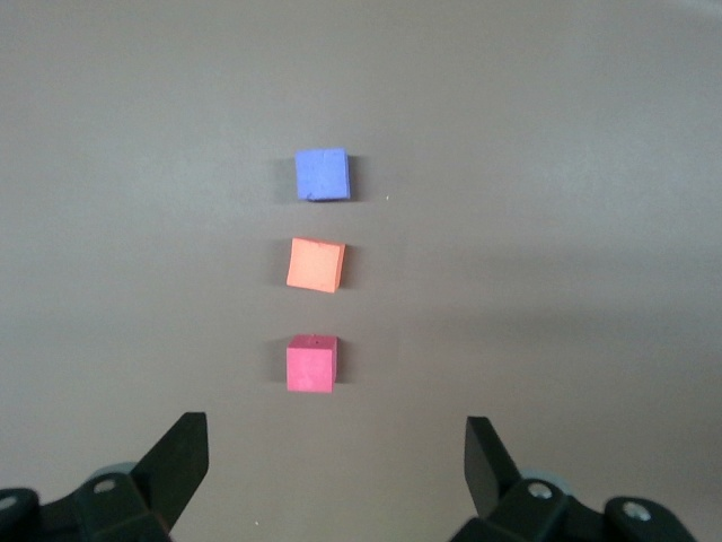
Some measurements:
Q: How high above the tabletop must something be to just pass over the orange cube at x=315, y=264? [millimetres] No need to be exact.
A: 56
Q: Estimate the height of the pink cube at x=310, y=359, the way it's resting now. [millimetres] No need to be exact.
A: 56
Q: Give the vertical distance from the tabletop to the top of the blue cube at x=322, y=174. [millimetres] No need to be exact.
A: 58
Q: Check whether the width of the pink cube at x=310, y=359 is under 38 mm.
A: no
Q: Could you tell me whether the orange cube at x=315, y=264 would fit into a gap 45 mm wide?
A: no
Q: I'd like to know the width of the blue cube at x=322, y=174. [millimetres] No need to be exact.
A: 62
